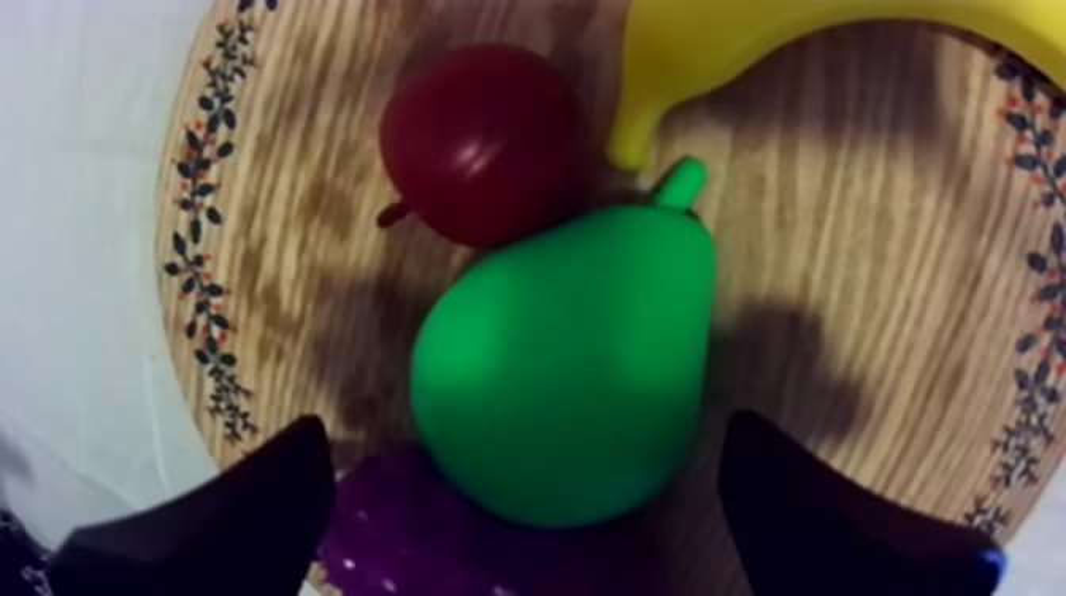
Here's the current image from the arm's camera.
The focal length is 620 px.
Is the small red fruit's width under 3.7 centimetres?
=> Nope.
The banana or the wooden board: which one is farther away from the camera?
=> The wooden board.
